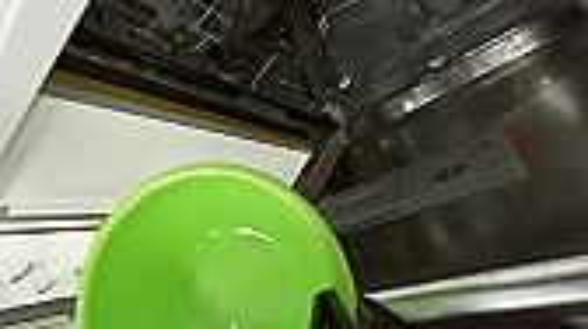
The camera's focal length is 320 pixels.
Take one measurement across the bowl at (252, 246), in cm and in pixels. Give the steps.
True size ≈ 11.4 cm
Opposite edges: (92, 246), (341, 246)
Size in pixels = 341 - 92 = 249 px
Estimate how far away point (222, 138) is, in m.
0.58
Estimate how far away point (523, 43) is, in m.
0.56
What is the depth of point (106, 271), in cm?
14.9
